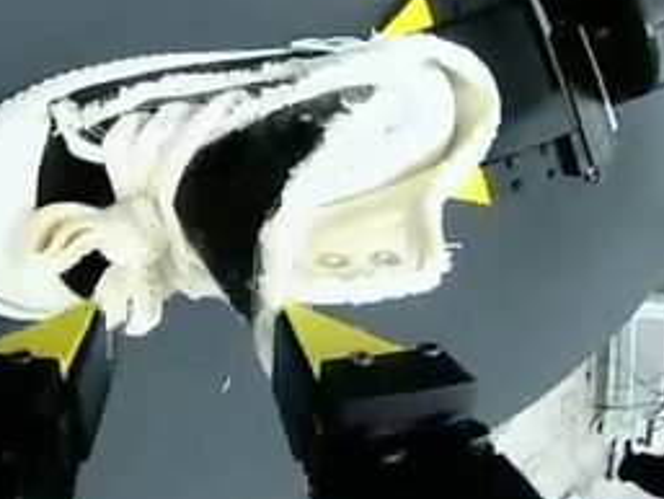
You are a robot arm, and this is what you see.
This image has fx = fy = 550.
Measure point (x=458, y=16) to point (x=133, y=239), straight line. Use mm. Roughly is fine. 204mm
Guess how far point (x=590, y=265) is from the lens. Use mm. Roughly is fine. 403mm
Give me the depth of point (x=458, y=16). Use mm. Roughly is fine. 268mm
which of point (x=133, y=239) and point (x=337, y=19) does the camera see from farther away point (x=337, y=19)
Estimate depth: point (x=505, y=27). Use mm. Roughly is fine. 273mm
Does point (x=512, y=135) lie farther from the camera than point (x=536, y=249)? no
